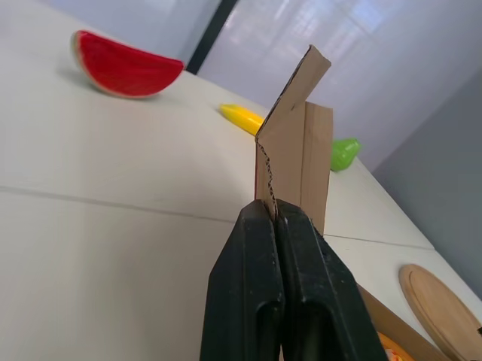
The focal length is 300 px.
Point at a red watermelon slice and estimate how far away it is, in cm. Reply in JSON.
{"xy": [126, 71], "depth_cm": 37.1}
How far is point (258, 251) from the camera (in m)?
0.065
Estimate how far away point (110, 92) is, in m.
0.378
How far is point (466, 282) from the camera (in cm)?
68.7
